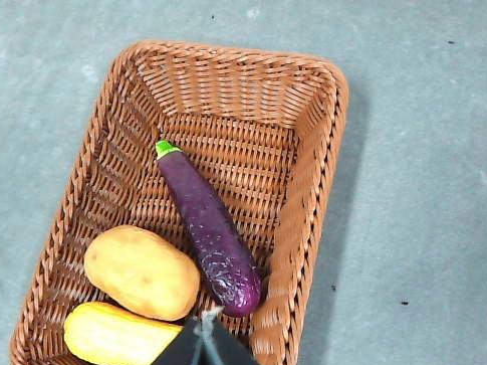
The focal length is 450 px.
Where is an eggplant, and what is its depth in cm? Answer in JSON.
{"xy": [211, 231], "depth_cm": 33.2}
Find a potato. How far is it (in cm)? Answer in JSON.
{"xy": [142, 272], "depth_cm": 30.8}
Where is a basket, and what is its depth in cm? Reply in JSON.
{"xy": [306, 151], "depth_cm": 36.3}
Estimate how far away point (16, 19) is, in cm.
48.0
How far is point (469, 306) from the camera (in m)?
0.341
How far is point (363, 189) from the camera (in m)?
0.378
